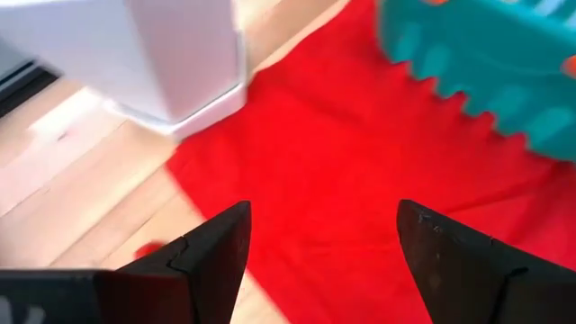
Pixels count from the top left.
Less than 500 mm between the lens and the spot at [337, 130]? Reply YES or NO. YES.
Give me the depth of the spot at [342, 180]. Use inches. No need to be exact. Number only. 9
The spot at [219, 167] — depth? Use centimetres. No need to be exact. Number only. 23
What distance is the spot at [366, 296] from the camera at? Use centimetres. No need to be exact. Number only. 19
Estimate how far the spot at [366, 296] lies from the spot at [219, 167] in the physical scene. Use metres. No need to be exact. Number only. 0.14
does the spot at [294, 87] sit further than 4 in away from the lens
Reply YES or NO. YES.
